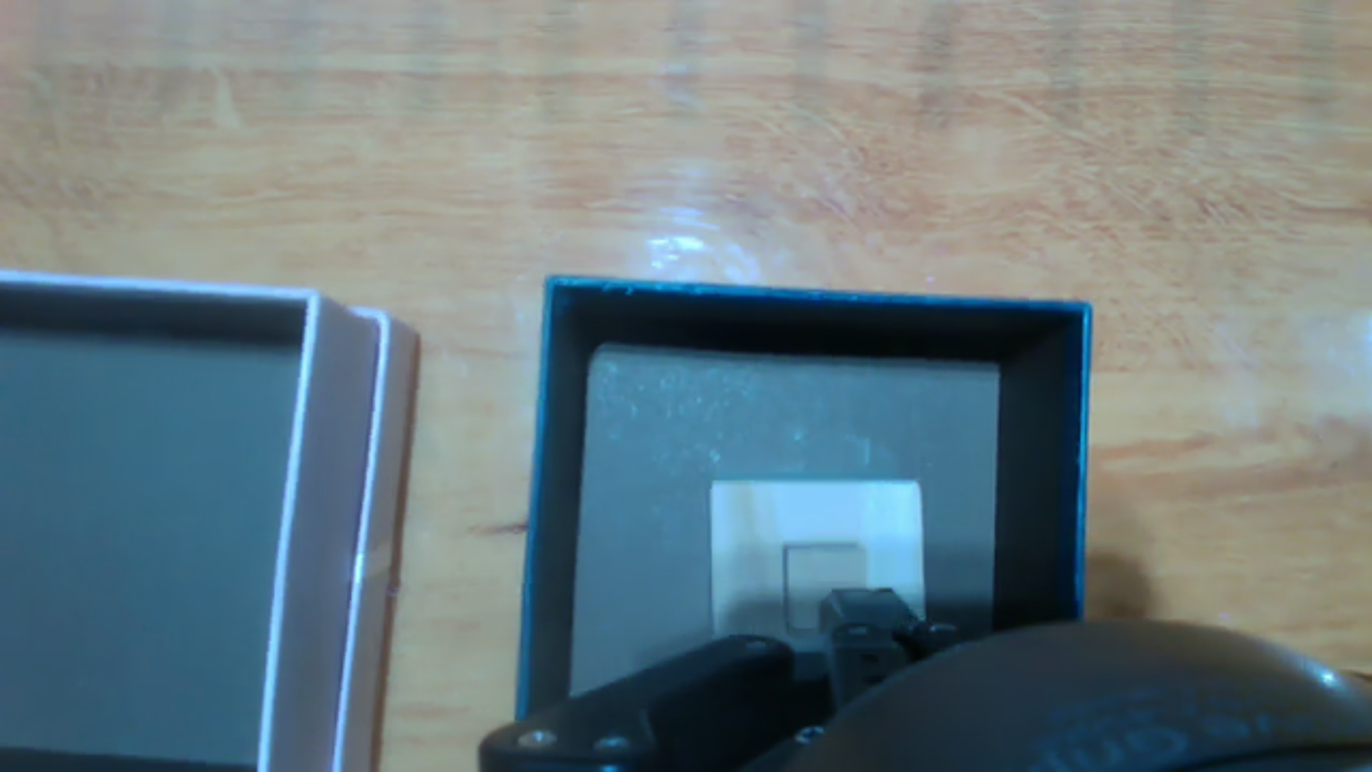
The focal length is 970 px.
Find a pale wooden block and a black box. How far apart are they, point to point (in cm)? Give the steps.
Pale wooden block: pixel (817, 537), depth ~ 26.1 cm
Black box: pixel (717, 382), depth ~ 33.0 cm
Difference in the image plane ~ 5.0 cm
Depth difference = 33.0 - 26.1 = 6.9 cm
Straight-line distance = sqrt(difference in the image plane**2 + depth difference**2) = sqrt(5.0**2 + 6.9**2) = 8.5 cm
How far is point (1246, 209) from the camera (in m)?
0.342
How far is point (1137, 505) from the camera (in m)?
0.333
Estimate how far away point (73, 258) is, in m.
0.341
